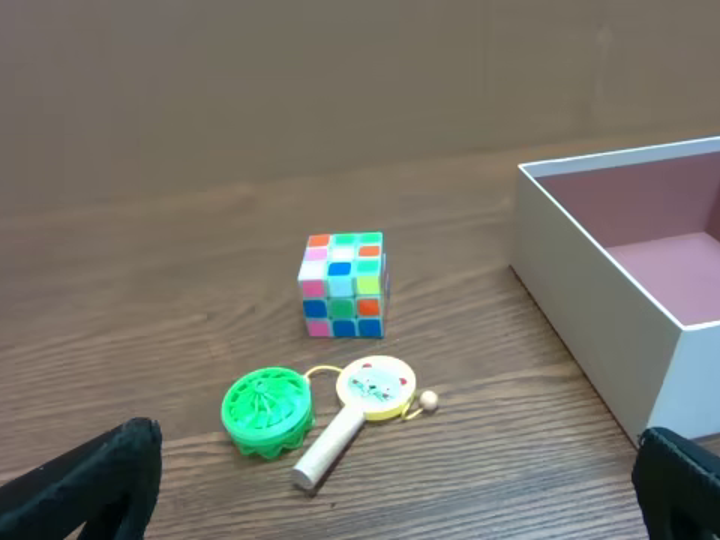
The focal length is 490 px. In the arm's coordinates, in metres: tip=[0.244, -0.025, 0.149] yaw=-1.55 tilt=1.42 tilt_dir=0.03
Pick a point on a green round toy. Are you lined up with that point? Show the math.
Green round toy: pixel (267, 411)
Spot straight below the gripper: below the picture
Offset right in the picture ~ -0.083 m
Offset up in the picture ~ 0.125 m
Picture right, in the arm's axes = (cos(yaw), sin(yaw)) = (cos(-1.55), sin(-1.55)) = (0.021, -1.000)
Picture up, in the arm's axes = (-sin(yaw), cos(yaw)) = (1.000, 0.021)
Move = offset right * picture right + offset up * picture up = -0.083 * (0.021, -1.000) + 0.125 * (1.000, 0.021) = (0.123, 0.086) m
Target = tip + move = (0.244, -0.025) + (0.123, 0.086) = (0.367, 0.061) m
Distance to move = sqrt(0.123**2 + 0.086**2) = 0.150 m
Lined up (within 0.02 m)? 0.150 >= 0.02, so no
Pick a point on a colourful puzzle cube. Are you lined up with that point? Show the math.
Colourful puzzle cube: pixel (344, 282)
Spot straight below the gripper: below the picture
Offset right in the picture ~ -0.044 m
Offset up in the picture ~ 0.205 m
Picture right, in the arm's axes = (cos(yaw), sin(yaw)) = (cos(-1.55), sin(-1.55)) = (0.021, -1.000)
Picture up, in the arm's axes = (-sin(yaw), cos(yaw)) = (1.000, 0.021)
Move = offset right * picture right + offset up * picture up = -0.044 * (0.021, -1.000) + 0.205 * (1.000, 0.021) = (0.204, 0.048) m
Target = tip + move = (0.244, -0.025) + (0.204, 0.048) = (0.448, 0.023) m
Distance to move = sqrt(0.204**2 + 0.048**2) = 0.210 m
Lined up (within 0.02 m)? 0.210 >= 0.02, so no
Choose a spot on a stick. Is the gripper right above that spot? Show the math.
Stick: pixel (362, 398)
Spot straight below the gripper: below the picture
Offset right in the picture ~ -0.031 m
Offset up in the picture ~ 0.142 m
Picture right, in the arm's axes = (cos(yaw), sin(yaw)) = (cos(-1.55), sin(-1.55)) = (0.021, -1.000)
Picture up, in the arm's axes = (-sin(yaw), cos(yaw)) = (1.000, 0.021)
Move = offset right * picture right + offset up * picture up = -0.031 * (0.021, -1.000) + 0.142 * (1.000, 0.021) = (0.141, 0.034) m
Target = tip + move = (0.244, -0.025) + (0.141, 0.034) = (0.385, 0.009) m
Distance to move = sqrt(0.141**2 + 0.034**2) = 0.145 m
Lined up (within 0.02 m)? 0.145 >= 0.02, so no
